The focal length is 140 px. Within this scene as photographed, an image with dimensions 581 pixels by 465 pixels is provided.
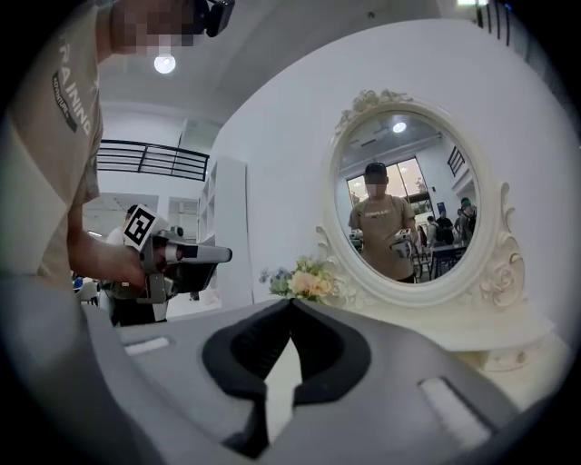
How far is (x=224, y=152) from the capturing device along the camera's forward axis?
1.859 m

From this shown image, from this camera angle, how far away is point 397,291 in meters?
0.325

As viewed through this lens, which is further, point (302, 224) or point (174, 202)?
point (174, 202)

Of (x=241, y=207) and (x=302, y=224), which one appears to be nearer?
(x=302, y=224)

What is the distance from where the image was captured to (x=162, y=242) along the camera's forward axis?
0.182 m

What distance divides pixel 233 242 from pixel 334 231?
2.611ft

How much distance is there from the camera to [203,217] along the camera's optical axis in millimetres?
1437

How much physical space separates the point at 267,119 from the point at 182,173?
9.572 ft

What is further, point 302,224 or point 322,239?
point 302,224

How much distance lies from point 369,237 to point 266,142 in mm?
980

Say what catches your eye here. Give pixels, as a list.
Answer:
- mirror [409, 204]

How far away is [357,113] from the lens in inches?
15.69

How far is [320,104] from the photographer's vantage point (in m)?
0.566

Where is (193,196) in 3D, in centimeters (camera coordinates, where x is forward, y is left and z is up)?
(264.7, 214.0, 76.8)

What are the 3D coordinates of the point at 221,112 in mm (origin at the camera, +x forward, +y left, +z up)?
(3128, 2061, 3598)

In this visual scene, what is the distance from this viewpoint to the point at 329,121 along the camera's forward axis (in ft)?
1.751

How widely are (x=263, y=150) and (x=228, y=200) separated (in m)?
0.479

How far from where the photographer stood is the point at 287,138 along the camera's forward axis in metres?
0.755
